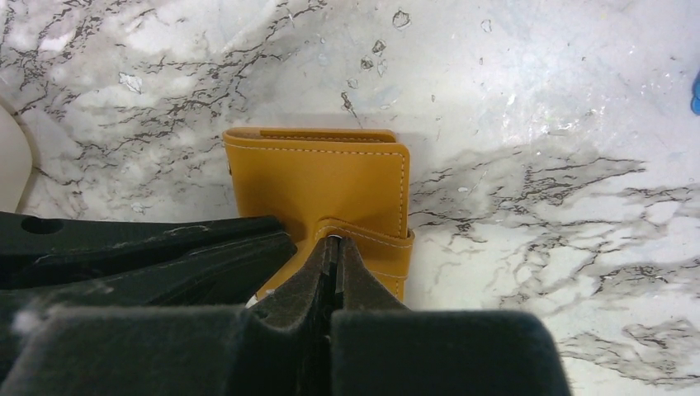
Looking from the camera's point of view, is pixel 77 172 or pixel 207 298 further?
pixel 77 172

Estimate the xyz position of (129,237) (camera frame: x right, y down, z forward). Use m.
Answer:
(-0.073, 0.012, 0.116)

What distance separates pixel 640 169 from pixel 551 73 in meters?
0.049

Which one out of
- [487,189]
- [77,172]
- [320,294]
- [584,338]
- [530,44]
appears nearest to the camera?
[320,294]

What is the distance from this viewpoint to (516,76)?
12.3 centimetres

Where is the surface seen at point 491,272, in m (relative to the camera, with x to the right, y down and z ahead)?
(0.063, 0.033, 0.162)

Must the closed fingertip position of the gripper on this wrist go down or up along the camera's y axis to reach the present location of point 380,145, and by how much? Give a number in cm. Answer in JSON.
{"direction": "up", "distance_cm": 3.9}

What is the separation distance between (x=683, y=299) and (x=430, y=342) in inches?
6.95

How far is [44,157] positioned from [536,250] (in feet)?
0.825

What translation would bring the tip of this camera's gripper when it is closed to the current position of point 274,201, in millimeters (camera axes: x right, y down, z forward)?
(-28, -18, 6)

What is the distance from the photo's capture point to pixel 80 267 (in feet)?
0.347

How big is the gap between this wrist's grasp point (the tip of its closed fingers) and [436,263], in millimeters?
49

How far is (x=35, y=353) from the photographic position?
32 mm

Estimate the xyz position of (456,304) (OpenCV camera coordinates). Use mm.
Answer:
(51, 51, 175)

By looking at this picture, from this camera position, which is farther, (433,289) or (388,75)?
(433,289)

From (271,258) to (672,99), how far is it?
151 mm

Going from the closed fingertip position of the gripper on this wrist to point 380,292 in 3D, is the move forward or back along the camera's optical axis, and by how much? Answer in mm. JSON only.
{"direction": "back", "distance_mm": 61}

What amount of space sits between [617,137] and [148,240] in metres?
0.165

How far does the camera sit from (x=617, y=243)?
0.143 metres

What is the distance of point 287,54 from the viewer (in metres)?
0.137

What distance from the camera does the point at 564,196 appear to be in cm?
13.9

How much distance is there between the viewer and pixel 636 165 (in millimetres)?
128

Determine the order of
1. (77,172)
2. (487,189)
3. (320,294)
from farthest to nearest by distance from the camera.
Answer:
(77,172) > (487,189) > (320,294)

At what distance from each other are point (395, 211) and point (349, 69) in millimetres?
57

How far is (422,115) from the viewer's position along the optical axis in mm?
136

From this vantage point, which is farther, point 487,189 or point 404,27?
point 487,189

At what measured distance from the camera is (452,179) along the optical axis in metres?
0.146
